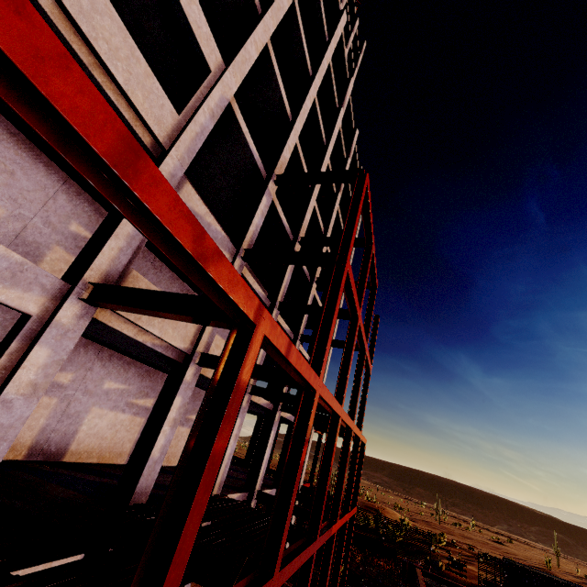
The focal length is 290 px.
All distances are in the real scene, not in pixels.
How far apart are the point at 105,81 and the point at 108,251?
3.47 metres

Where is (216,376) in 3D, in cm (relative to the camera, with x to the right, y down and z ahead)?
(-105, 113, 401)

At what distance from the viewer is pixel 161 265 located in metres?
12.6

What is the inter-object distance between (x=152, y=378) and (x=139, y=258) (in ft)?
17.1

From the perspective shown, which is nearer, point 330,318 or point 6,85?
point 6,85

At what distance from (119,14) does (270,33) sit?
520 cm

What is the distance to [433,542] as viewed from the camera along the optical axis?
50.5m

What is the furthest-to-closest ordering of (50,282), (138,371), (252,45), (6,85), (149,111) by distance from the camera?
1. (138,371)
2. (252,45)
3. (149,111)
4. (50,282)
5. (6,85)

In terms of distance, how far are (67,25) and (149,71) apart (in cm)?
166

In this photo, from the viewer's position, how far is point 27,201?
8.09 metres

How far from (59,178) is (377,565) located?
30.8 metres

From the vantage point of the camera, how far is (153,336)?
7.74 meters

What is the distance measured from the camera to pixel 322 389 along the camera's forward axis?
793cm

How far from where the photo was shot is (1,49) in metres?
1.46

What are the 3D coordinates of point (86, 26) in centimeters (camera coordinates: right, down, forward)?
(-383, -495, 543)

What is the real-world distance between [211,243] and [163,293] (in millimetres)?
2460

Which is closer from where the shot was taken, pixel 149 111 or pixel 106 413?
pixel 149 111

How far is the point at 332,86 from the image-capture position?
64.4ft

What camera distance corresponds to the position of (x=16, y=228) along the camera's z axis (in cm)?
793

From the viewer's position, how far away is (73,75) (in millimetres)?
1759

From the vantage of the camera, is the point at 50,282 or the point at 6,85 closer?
the point at 6,85

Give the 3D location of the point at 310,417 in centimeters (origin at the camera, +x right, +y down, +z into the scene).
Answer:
(41, 302, 714)

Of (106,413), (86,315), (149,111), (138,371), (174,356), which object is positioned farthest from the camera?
(138,371)
